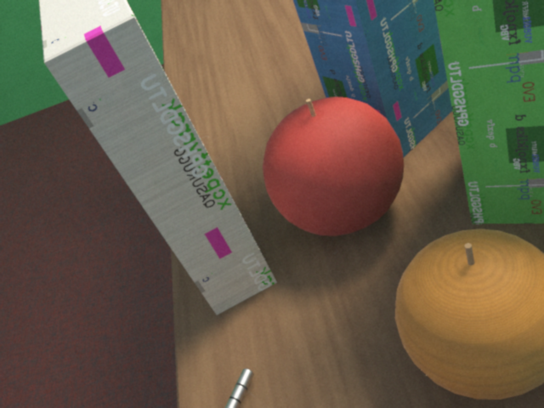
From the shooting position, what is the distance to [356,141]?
0.30 meters

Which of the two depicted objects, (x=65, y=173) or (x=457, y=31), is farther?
(x=65, y=173)

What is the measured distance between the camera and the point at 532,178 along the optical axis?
0.28 m

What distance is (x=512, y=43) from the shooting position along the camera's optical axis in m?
0.24

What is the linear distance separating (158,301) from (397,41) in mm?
1287

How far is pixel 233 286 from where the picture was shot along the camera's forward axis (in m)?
0.33

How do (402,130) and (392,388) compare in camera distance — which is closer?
(392,388)

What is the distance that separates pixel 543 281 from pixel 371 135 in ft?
0.39

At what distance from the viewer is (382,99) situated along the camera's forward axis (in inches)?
13.57

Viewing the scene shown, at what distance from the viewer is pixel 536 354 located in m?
0.21

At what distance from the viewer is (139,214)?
5.993 feet

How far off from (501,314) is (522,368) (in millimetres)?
22

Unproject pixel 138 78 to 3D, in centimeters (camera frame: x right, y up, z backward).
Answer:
(-5.6, 5.3, -24.4)

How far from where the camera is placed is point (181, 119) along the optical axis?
261mm

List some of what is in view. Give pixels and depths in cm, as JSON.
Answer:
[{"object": "box", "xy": [152, 143], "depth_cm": 26.2}]

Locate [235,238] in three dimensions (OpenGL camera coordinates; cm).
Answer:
(-1.9, -1.8, -31.0)

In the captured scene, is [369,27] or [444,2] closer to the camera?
[444,2]

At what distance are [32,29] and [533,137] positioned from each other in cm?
256.2
